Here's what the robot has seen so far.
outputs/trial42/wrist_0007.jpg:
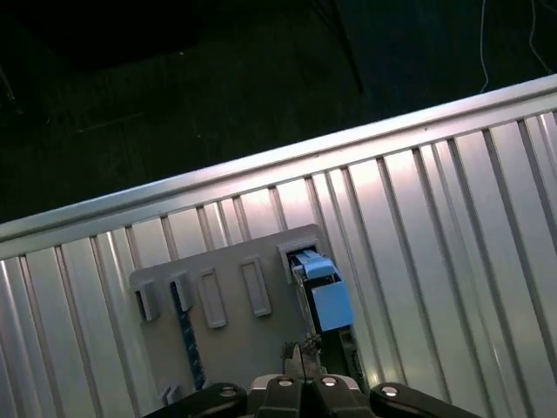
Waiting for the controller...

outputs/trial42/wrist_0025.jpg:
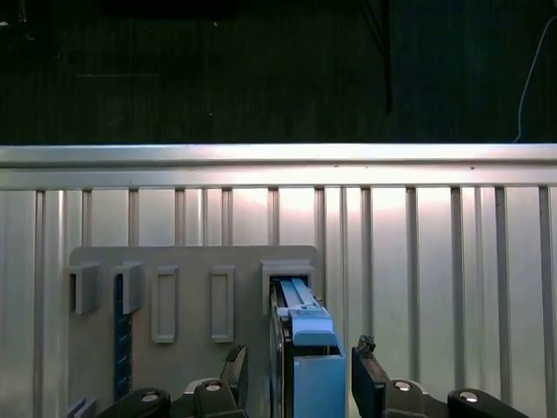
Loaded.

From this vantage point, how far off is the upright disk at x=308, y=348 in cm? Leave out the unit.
13.6
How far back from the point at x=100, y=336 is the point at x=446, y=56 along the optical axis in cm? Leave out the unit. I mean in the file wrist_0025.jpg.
86.2
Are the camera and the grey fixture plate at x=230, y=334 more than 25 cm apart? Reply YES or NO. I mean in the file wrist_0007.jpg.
YES
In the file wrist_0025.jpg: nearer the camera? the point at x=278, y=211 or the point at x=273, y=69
point at x=278, y=211
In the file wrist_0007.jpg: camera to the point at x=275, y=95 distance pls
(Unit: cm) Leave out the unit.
117.7
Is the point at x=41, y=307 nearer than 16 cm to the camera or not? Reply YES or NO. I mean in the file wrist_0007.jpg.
NO
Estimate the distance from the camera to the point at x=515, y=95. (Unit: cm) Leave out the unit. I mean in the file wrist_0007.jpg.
36.7
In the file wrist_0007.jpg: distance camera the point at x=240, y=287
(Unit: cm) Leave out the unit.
35.2
